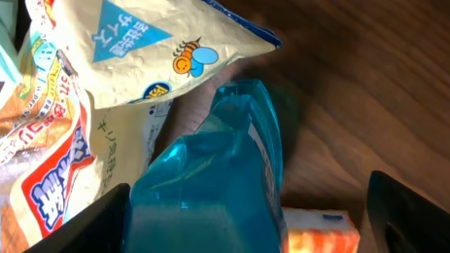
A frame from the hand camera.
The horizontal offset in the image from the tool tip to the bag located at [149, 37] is 3.8 centimetres left.
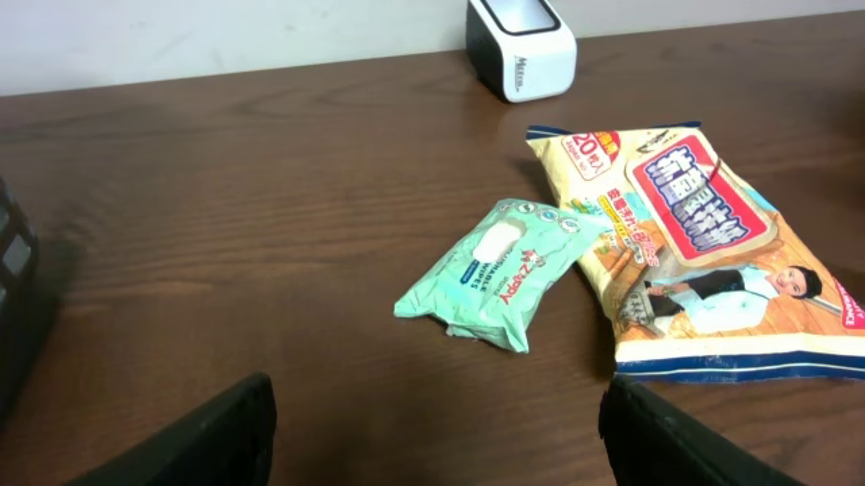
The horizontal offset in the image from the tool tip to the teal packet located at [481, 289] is 2.7 centimetres right.
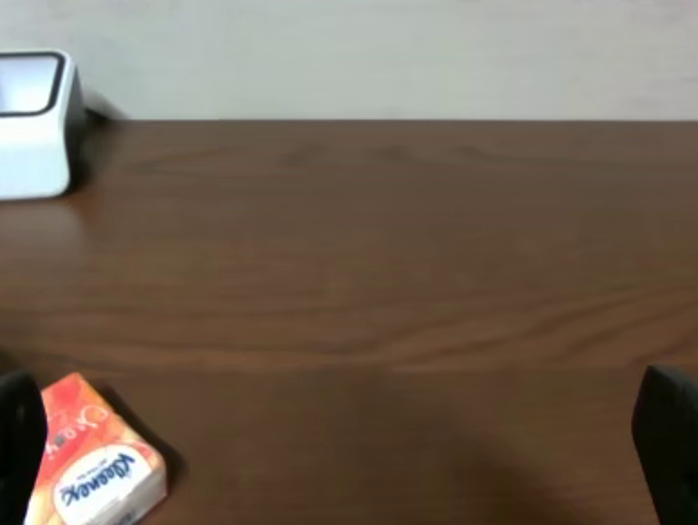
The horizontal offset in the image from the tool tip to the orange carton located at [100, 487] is 9.1 centimetres left.
